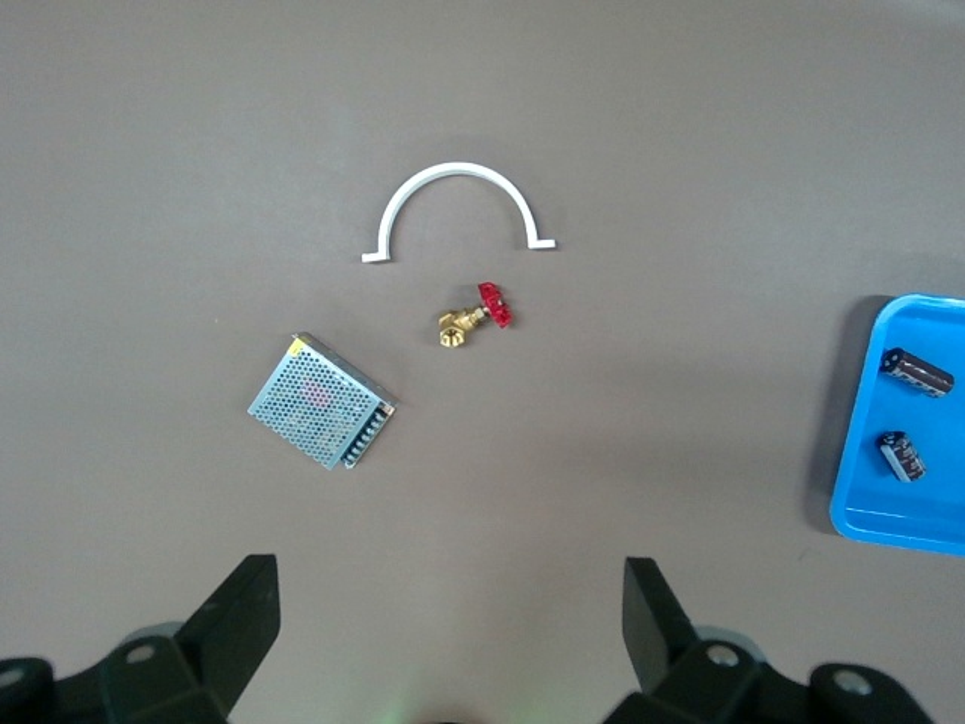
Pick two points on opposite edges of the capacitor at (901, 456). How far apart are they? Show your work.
Real size ≈ 5.5 cm
Edge pixels: (887, 433), (916, 479)
Size in the image = sqrt((916 - 887)^2 + (479 - 433)^2) = 54 px
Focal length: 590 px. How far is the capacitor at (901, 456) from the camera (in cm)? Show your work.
Depth = focal length * real size / size in the image = 590 * 5.5 / 54 = 60.1 cm
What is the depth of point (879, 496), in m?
0.637
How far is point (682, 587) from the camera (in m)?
0.667
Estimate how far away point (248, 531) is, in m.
0.682
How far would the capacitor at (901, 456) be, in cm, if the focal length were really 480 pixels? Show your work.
Depth = focal length * real size / size in the image = 480 * 5.5 / 54 = 48.9 cm
